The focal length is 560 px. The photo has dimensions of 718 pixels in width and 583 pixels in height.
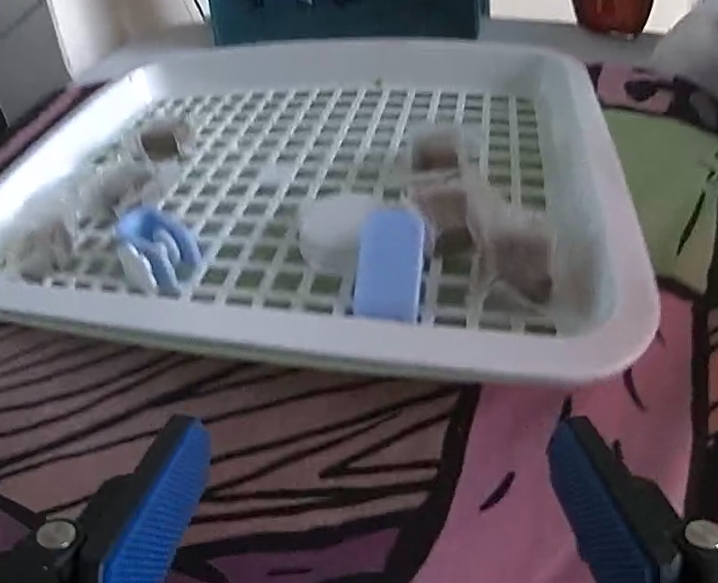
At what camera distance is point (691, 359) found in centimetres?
17.6

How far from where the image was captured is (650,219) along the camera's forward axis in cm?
23.5

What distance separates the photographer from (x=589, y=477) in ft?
0.291

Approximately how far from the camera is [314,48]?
0.343 meters

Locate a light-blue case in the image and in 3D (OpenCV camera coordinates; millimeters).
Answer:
(387, 261), at (9, -9, 177)

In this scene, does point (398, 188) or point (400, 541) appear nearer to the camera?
point (400, 541)

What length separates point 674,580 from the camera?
6.3 centimetres

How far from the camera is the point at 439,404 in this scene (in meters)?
0.179

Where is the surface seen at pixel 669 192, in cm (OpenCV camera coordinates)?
(15.8, -5.0, 24.9)

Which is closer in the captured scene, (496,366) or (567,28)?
(496,366)

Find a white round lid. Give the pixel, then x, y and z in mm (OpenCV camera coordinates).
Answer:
[333, 225], at (-10, -26, 217)

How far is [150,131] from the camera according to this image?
29.0 centimetres

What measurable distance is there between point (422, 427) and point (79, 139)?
279 millimetres

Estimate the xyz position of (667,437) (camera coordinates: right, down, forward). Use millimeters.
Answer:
(99, 48, 155)

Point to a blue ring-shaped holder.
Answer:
(156,243)

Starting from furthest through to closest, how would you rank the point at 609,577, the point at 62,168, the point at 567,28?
the point at 567,28 > the point at 62,168 > the point at 609,577

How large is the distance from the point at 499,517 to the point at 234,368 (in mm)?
106

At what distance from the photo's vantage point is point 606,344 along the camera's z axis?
145 millimetres

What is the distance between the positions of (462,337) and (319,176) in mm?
143

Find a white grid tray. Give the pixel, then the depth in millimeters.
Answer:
[622,315], 152 millimeters

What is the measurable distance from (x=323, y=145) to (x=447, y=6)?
230 mm
